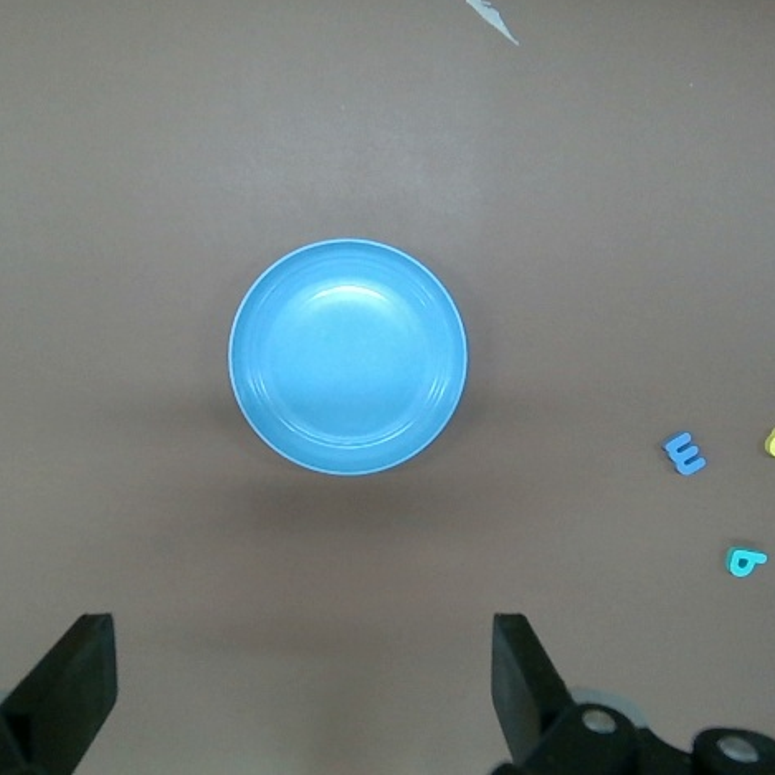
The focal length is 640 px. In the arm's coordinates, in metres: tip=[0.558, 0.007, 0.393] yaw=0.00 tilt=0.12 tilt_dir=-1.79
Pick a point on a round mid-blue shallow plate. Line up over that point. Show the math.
Round mid-blue shallow plate: at (349, 354)
Where the gripper would land: (345, 364)
Offset right in the image: about 0.004 m
Offset up in the image: about 0.008 m
Image right, in the arm's axes = (cos(yaw), sin(yaw)) = (cos(0.00), sin(0.00)) = (1.000, 0.000)
Image up, in the arm's axes = (-sin(yaw), cos(yaw)) = (0.000, 1.000)
Move = offset right * image right + offset up * image up = 0.004 * (1.000, 0.000) + 0.008 * (0.000, 1.000) = (0.004, 0.008) m
Goal = tip + move = (0.558, 0.007) + (0.004, 0.008) = (0.562, 0.015) m
Distance to move = sqrt(0.004^2 + 0.008^2) = 0.009 m
Already lined up (within 0.02 m)? 0.009 < 0.02, so yes
